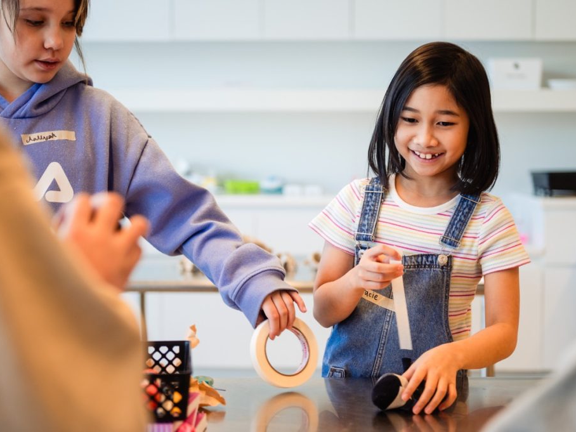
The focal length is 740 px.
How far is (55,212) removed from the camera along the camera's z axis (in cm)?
120

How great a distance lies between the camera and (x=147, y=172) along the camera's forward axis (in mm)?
1248

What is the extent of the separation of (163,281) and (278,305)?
1.06 meters

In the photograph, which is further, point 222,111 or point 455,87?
point 222,111

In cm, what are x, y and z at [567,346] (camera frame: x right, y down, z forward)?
(142, 66, 372)

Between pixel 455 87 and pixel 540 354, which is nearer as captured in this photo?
pixel 455 87

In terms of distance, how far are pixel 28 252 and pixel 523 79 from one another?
3.96 m

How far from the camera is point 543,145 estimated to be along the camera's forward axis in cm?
429

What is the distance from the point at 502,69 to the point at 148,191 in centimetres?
320

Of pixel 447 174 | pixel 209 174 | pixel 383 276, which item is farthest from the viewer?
pixel 209 174

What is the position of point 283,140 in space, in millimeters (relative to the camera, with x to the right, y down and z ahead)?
(-28, -449, 4388)

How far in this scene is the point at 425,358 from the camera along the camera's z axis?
110 cm

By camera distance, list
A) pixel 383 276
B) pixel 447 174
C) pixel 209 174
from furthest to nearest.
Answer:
1. pixel 209 174
2. pixel 447 174
3. pixel 383 276

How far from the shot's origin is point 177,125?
440 centimetres

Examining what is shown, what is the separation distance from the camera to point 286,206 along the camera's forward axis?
385 centimetres

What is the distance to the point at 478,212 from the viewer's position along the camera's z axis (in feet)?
4.54

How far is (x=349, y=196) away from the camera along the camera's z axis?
1.46 m

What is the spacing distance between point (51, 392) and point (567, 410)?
0.32 m

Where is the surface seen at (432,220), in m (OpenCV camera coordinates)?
(0.28, 0.01, 1.40)

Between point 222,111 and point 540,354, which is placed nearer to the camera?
point 540,354

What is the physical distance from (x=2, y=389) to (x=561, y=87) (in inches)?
161

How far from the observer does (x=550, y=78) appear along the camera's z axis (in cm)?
431

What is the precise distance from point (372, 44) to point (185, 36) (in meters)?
1.09
